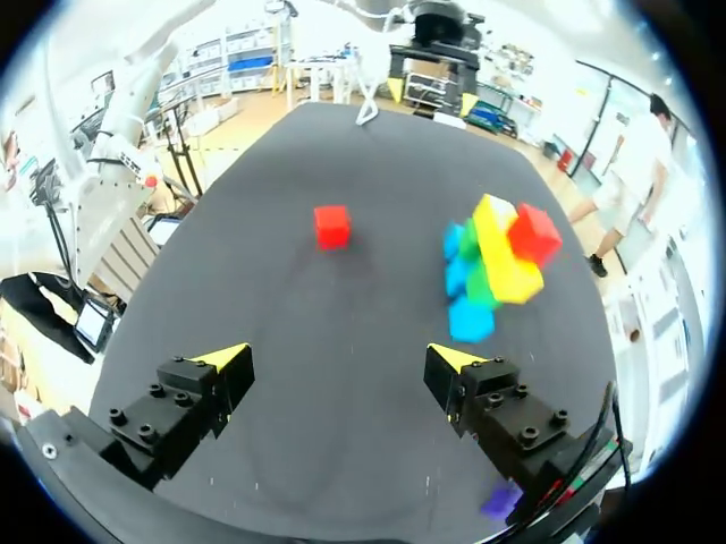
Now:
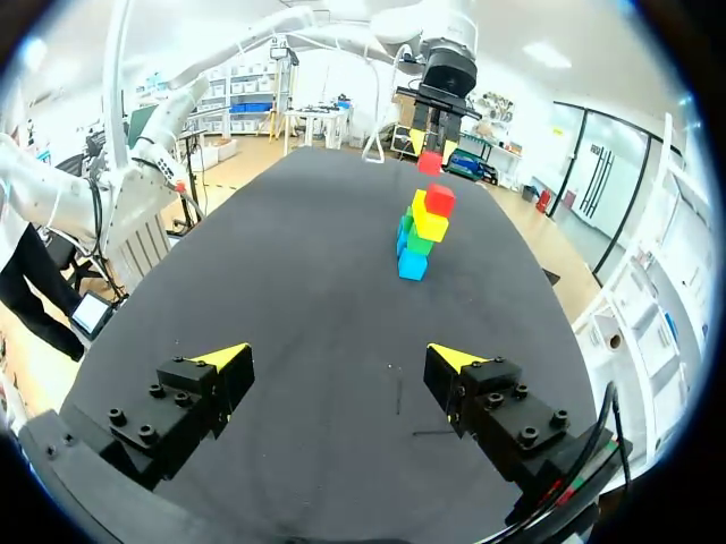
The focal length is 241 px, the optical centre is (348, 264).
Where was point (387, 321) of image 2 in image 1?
[428, 424]
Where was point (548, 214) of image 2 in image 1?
[569, 175]
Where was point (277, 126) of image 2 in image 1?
[280, 79]
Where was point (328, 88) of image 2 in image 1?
[332, 36]
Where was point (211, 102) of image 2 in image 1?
[207, 63]
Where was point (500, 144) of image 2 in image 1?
[521, 97]
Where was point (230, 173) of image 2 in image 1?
[233, 134]
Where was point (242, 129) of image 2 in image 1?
[243, 86]
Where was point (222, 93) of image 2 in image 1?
[218, 53]
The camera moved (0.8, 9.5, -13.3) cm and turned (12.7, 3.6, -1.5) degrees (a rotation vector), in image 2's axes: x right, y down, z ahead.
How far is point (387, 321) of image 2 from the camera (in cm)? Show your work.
Same point in image 1: (428, 424)
Lens distortion: too large to triangulate
Depth ~ 25.6 cm
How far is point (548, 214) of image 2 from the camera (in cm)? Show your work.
Same point in image 1: (569, 175)
Lens distortion: too large to triangulate
Depth ~ 320.6 cm
